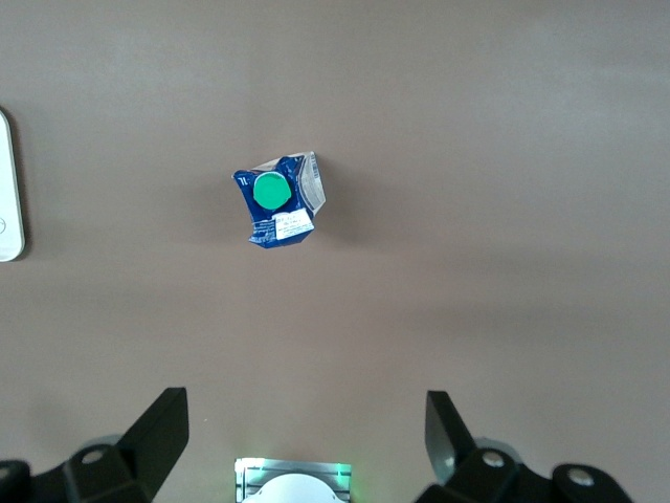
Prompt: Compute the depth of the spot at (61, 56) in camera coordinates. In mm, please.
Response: 518 millimeters

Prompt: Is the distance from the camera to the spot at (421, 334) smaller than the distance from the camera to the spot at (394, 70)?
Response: No

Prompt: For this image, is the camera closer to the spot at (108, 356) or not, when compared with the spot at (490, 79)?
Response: No

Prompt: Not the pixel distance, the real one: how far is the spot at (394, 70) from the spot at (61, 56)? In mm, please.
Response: 430 millimeters

